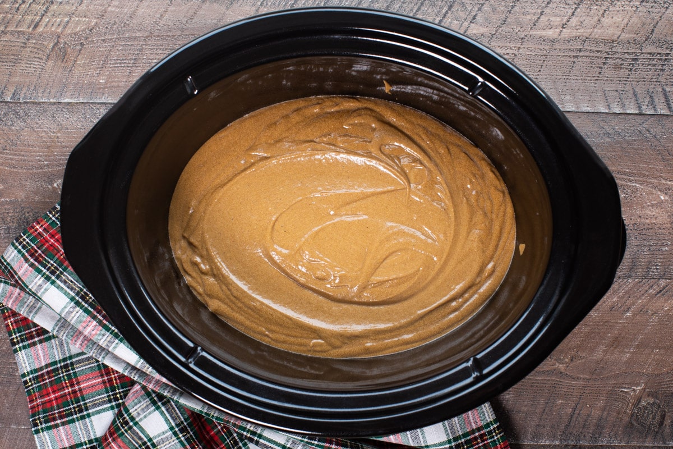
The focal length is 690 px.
- the spot at pixel (x=423, y=34) distance to camera: 42.3 cm
- camera range to the spot at pixel (x=175, y=212): 50.5 cm
- the spot at pixel (x=571, y=204) distance to camera: 43.1 cm
- farther from lens, the black ceramic crock or the spot at pixel (x=227, y=3): The spot at pixel (x=227, y=3)
- distance between the black ceramic crock at (x=340, y=65) and the spot at pixel (x=571, y=204): 17.4 cm
